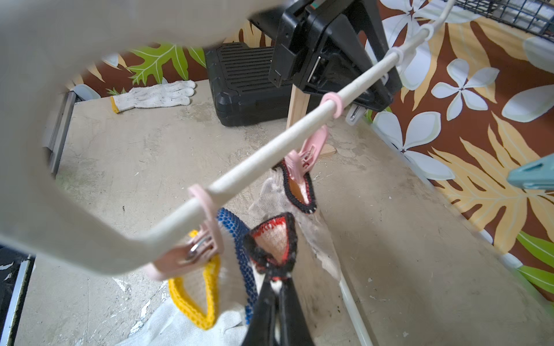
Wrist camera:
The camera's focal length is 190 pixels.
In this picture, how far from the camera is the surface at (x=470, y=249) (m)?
Around 0.345 m.
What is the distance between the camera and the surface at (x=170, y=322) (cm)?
It's about 24.7 cm away.
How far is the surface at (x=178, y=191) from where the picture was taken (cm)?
37.8 cm from the camera.
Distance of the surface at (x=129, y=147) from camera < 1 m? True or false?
true
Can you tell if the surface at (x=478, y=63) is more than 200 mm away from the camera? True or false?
true
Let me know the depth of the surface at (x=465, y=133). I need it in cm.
Estimated at 36.6 cm.
